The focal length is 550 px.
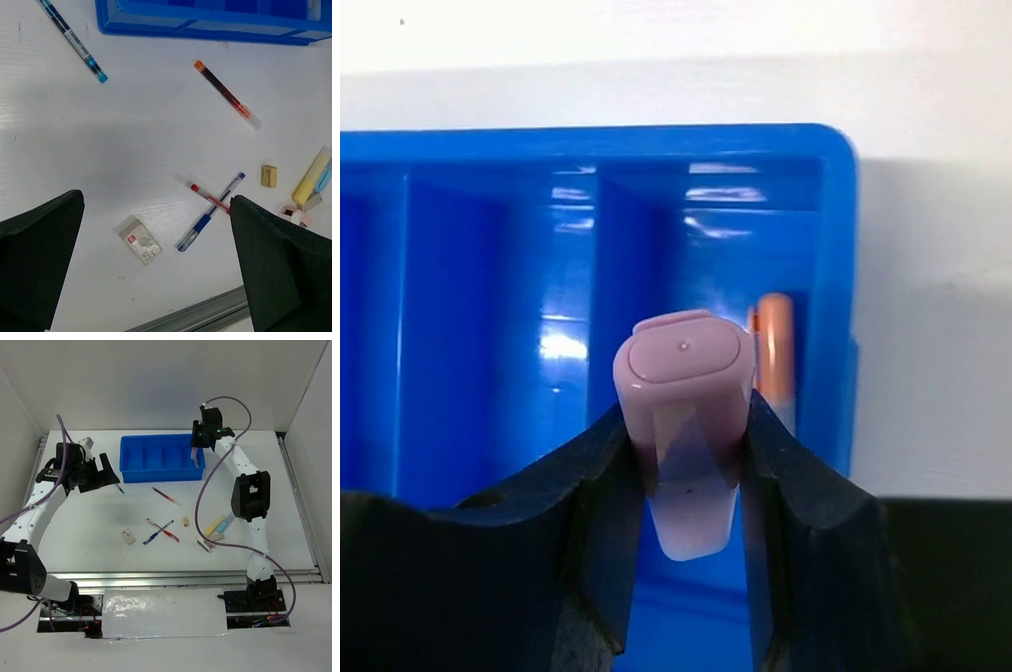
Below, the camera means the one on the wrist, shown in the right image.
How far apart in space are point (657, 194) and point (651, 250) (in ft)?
0.099

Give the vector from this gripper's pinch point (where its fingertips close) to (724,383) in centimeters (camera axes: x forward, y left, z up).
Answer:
(-4.8, -0.4, 0.9)

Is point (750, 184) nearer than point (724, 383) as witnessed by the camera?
No

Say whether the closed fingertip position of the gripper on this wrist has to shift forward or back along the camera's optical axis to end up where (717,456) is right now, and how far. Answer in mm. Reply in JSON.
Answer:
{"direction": "back", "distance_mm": 31}

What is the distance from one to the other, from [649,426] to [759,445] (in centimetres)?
2.2

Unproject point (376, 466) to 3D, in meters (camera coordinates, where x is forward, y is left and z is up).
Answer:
(0.303, 0.159, -0.070)

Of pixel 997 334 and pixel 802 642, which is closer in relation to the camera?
pixel 802 642

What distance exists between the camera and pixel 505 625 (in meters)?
0.057

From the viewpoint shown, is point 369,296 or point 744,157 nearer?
point 744,157

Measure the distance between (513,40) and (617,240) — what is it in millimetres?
140

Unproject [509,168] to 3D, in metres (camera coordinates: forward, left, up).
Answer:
(0.198, 0.058, 0.059)

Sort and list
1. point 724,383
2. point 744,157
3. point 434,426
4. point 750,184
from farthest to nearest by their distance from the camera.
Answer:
point 434,426
point 750,184
point 744,157
point 724,383

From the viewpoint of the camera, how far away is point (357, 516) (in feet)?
0.115

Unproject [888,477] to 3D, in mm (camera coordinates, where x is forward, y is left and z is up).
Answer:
(230, -91, -61)

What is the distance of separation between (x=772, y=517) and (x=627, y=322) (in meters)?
0.166

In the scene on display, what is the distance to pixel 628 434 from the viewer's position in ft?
0.364

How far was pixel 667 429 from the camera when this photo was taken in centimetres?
10.9

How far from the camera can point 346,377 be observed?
0.297 m

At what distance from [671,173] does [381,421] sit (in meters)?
0.217

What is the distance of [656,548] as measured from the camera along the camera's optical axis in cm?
25.7

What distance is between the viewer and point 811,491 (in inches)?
3.13

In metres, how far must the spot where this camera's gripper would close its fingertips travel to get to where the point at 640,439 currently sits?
0.040

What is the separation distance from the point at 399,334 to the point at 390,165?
0.213ft

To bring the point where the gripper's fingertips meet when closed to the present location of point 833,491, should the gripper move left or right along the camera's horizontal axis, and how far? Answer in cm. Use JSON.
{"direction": "right", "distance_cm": 1.8}

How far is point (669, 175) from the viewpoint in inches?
7.42

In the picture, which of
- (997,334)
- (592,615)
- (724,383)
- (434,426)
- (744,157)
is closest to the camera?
(592,615)

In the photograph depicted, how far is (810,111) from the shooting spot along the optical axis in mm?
234
